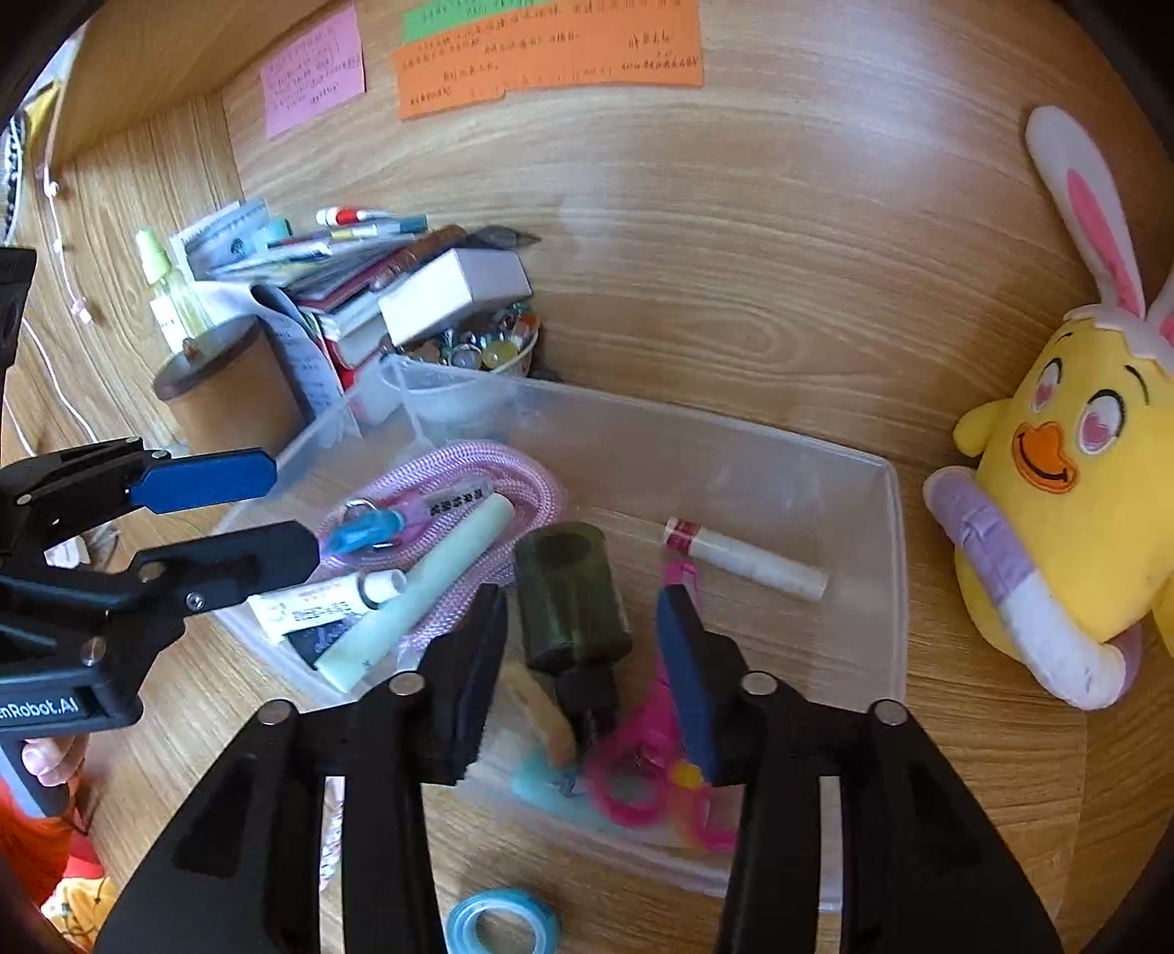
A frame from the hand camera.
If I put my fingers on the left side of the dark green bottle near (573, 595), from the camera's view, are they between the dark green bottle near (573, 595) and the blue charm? yes
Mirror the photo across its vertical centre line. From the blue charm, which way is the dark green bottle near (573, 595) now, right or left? left
